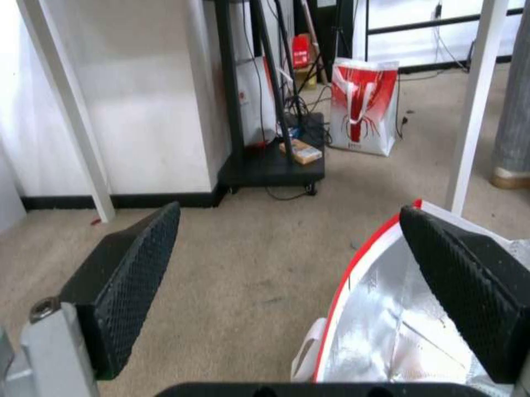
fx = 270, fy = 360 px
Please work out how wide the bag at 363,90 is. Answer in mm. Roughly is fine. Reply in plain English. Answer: Something like 288 mm.
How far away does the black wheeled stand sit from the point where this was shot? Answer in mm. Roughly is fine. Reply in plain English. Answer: The black wheeled stand sits about 1095 mm away.
